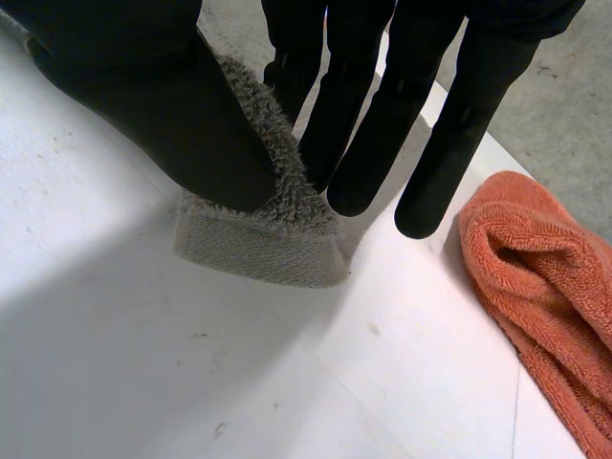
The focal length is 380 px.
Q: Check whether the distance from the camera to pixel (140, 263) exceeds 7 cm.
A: yes
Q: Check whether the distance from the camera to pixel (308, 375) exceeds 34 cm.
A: no
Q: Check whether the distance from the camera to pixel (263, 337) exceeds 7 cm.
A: yes
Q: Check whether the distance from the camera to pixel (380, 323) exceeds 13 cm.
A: yes
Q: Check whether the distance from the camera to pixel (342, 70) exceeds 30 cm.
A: no
